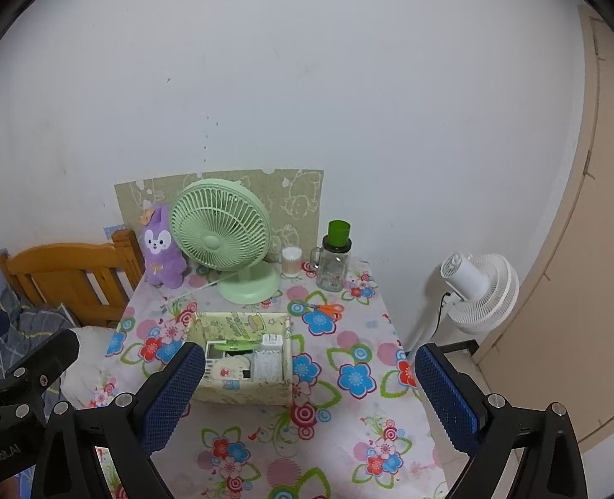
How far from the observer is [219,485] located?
27.0 cm

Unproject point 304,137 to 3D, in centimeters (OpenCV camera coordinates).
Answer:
(-0.6, -27.7, 59.5)

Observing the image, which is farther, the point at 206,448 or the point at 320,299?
the point at 320,299

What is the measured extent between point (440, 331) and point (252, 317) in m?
1.098

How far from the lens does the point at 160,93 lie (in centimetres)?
47.1

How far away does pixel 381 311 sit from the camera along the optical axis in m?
0.631

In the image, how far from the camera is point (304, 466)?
315mm

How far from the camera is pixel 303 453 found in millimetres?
336

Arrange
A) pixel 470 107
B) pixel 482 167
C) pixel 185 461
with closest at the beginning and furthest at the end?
1. pixel 185 461
2. pixel 470 107
3. pixel 482 167

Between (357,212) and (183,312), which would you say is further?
(357,212)

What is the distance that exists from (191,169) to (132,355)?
481mm

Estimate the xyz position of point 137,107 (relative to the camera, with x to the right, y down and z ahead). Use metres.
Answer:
(-0.425, -0.371, 0.474)

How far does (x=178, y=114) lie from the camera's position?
0.514m

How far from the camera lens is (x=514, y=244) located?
865 millimetres

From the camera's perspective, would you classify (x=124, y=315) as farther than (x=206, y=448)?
Yes

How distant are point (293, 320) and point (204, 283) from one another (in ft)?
0.939

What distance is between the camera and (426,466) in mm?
299

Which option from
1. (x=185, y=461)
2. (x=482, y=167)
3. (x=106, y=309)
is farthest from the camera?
(x=106, y=309)

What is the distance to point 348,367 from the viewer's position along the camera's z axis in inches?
19.36

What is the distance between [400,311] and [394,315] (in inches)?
1.18

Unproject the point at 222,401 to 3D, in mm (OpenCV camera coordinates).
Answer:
(-156, 272, 392)

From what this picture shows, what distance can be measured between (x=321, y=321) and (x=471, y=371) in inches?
48.97

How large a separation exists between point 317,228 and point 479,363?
1327mm
